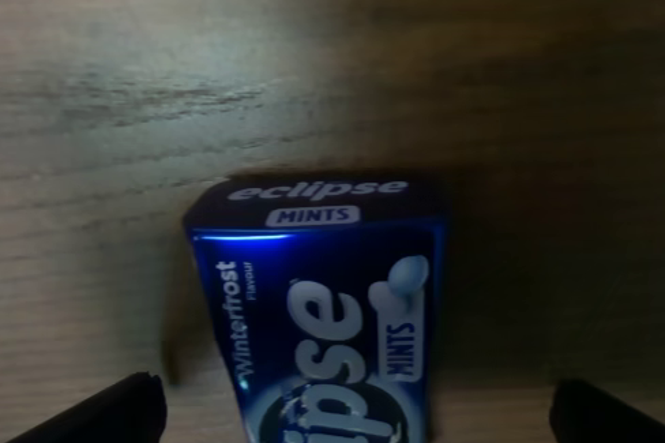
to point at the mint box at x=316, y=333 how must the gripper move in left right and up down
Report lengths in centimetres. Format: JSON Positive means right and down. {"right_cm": -0.7, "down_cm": -2.8}
